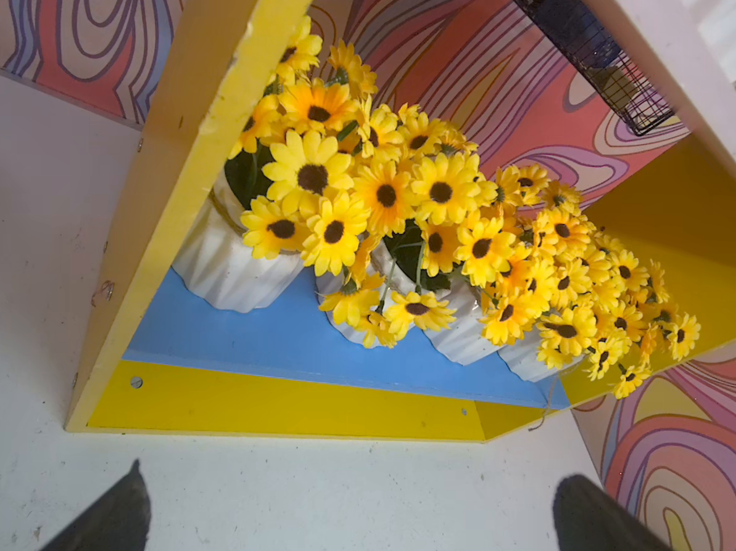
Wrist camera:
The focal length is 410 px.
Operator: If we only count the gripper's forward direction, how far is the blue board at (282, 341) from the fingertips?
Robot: 18.4 cm
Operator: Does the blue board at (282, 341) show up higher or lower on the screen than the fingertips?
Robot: higher
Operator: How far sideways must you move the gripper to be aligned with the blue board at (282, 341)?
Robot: left: 4.8 cm
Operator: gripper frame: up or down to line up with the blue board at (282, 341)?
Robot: down
